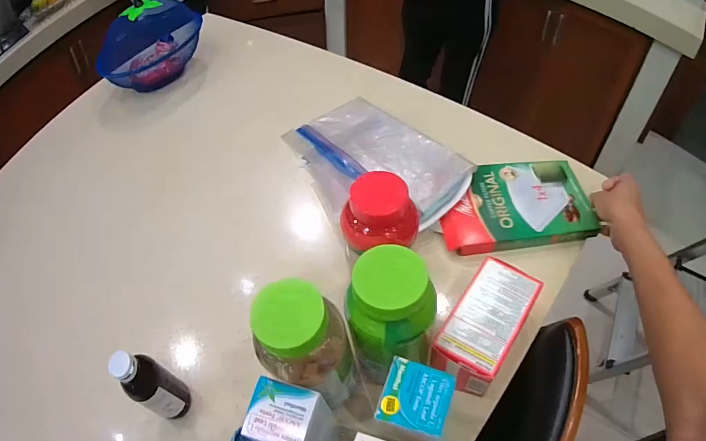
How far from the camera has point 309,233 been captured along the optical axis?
544mm

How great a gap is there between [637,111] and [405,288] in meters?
1.675

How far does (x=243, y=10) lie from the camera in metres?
2.094

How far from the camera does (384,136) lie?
0.637m

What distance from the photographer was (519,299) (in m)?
0.400

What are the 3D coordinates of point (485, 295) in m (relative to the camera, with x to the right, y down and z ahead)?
(0.130, 0.074, 0.404)

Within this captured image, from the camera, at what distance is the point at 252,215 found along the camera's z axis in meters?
0.576

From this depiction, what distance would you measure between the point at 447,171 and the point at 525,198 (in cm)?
11.0

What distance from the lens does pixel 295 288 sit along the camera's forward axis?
32.3cm

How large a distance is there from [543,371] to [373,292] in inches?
9.05

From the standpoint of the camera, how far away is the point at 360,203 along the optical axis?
40.1 centimetres

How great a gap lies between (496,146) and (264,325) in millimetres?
449

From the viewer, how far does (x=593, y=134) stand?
163.4cm

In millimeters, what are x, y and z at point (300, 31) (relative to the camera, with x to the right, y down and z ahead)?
(-337, -1035, 2211)

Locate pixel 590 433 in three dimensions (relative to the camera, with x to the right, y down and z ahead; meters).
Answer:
(0.770, 0.726, 1.156)

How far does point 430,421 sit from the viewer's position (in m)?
0.282
